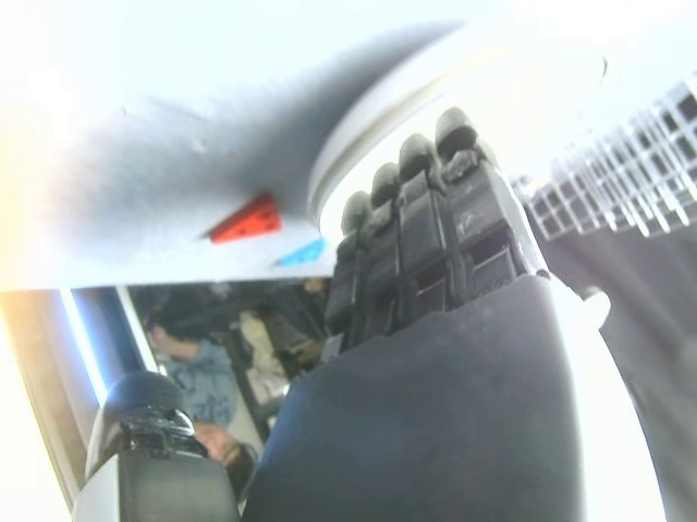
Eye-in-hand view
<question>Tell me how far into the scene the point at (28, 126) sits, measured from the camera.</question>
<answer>4.4 inches</answer>
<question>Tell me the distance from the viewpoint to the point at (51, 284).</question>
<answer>7.9 inches</answer>
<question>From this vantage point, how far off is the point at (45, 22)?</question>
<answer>3.5 inches</answer>
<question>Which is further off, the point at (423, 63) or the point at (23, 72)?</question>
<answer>the point at (423, 63)</answer>
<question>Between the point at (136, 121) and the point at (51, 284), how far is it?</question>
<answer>5.2 inches</answer>
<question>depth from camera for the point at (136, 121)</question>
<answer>5.2 inches</answer>
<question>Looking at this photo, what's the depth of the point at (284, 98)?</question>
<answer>6.4 inches</answer>
